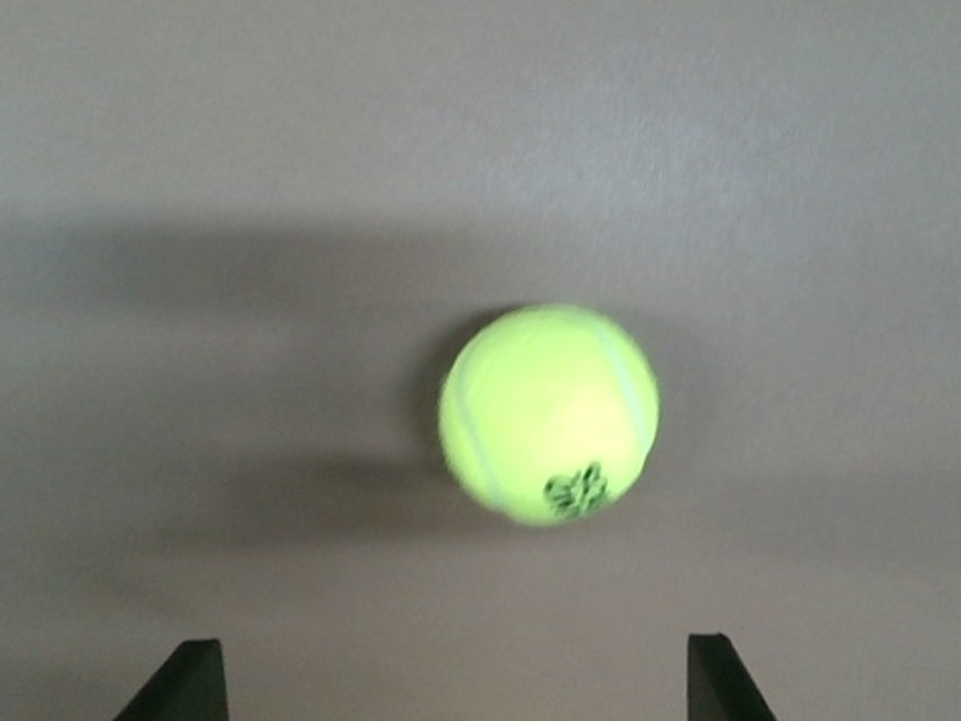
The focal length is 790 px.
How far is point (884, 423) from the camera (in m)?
0.29
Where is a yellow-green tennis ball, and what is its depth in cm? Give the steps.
Location: (551, 392)
Opposite edges: (548, 305), (548, 525)
Apparent size = 525 - 305 = 220 px
Physical size: about 6.7 cm
Depth = focal length * physical size / apparent size = 790 * 6.7 / 220 = 24.1 cm
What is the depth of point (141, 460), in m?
0.28
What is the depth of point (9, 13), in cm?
25.2
